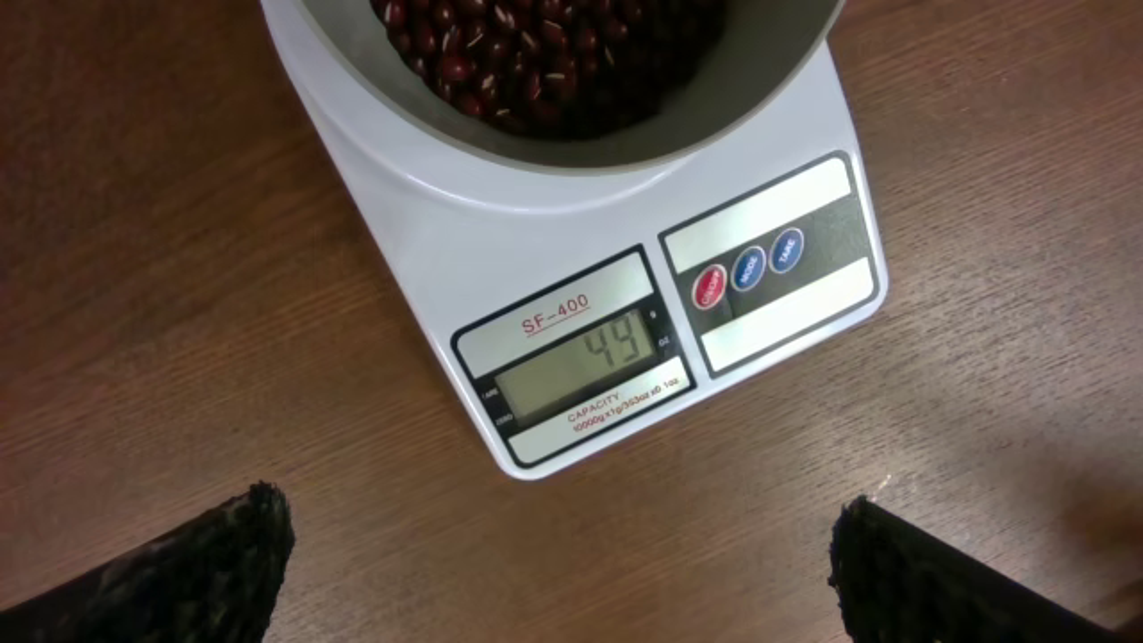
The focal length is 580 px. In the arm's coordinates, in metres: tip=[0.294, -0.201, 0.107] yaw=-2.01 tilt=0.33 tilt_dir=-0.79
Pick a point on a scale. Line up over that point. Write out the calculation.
Scale: at (613, 292)
Where the gripper would land: (534, 381)
Gap right in the image: about 0.025 m
Gap up in the image: about 0.031 m
Image right, in the arm's axes = (cos(yaw), sin(yaw)) = (cos(-2.01), sin(-2.01)) = (-0.425, -0.905)
Image up, in the arm's axes = (-sin(yaw), cos(yaw)) = (0.905, -0.425)
Move = gap right * image right + gap up * image up = 0.025 * (-0.425, -0.905) + 0.031 * (0.905, -0.425) = (0.017, -0.036) m
Target = tip + move = (0.294, -0.201) + (0.017, -0.036) = (0.311, -0.237) m
Distance to move = sqrt(0.017^2 + (-0.036)^2) = 0.040 m
Lined up to begin with (within 0.02 m)? 0.040 >= 0.02, so no
